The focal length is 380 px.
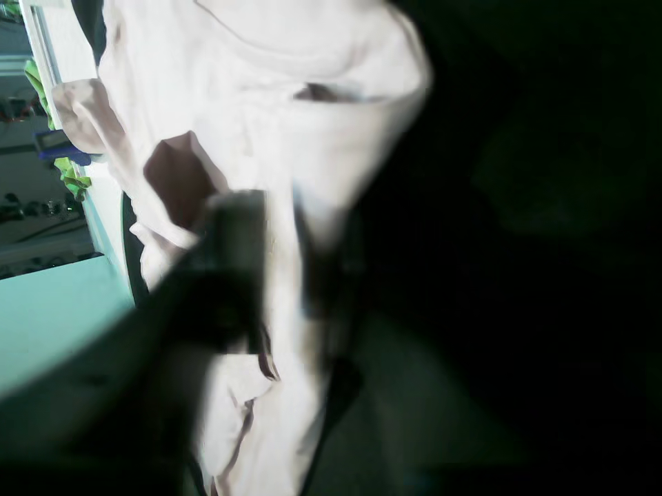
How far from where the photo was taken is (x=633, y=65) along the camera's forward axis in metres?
0.07

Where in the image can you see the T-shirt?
[265, 83]

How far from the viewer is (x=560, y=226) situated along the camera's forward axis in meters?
0.09

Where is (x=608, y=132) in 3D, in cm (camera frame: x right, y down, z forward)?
(5.3, -2.2, 7.8)

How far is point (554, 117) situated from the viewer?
0.276ft

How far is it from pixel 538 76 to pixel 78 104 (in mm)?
398

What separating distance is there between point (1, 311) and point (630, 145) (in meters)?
1.05

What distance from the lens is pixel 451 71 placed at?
98 mm

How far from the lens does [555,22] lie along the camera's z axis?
0.08 m

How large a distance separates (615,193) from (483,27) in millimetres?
46

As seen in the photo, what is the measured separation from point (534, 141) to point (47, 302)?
1.01 meters

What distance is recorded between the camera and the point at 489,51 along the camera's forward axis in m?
0.09

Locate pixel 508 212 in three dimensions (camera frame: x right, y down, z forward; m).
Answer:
(0.042, -0.008, 0.095)

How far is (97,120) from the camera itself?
1.096ft

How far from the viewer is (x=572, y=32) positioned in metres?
0.08
